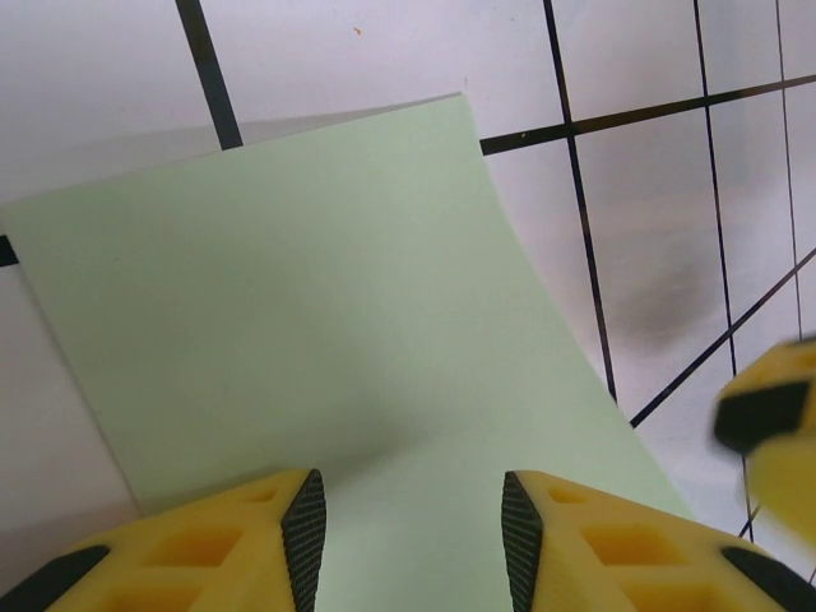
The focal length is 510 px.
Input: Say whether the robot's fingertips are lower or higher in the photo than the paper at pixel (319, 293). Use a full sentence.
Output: In the photo, the robot's fingertips appear lower than the paper at pixel (319, 293).
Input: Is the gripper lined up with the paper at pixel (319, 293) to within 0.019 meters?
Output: no
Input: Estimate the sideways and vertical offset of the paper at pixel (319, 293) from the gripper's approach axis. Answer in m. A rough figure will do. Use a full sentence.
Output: The alignment correction needed for the paper at pixel (319, 293) in the gripper's frame is 0.02 meters left and 0.03 meters up.
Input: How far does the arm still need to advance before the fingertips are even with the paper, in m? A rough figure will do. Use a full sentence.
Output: The paper lies ahead of the gripper tips, along the gripper axis, by 0.02 meters.
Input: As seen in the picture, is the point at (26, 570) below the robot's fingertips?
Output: Yes.
